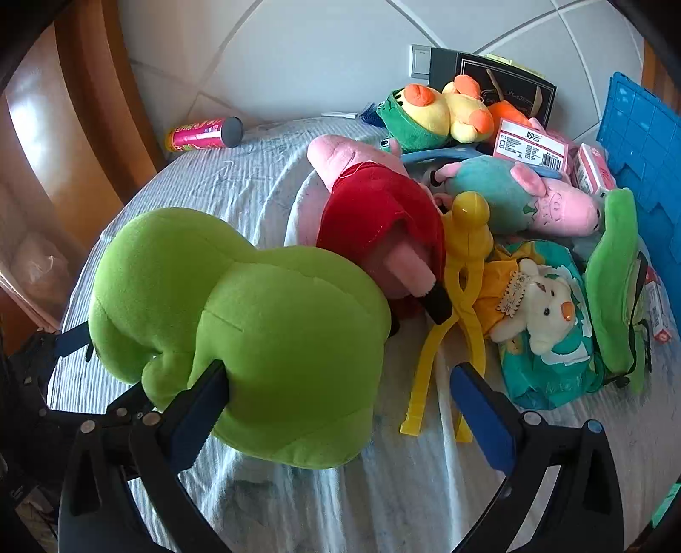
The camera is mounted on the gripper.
* **the spot at (525, 104) depth (from camera):** 339mm
* **the spot at (420, 292) depth (from camera):** 163mm
* **the spot at (339, 334) depth (from camera):** 104mm
* **the spot at (553, 339) depth (from camera):** 136mm
* **the spot at (459, 99) depth (from camera):** 280mm
* **the spot at (265, 98) depth (from camera):** 459mm
* **3D distance between the spot at (265, 98) and the spot at (459, 99):** 418mm
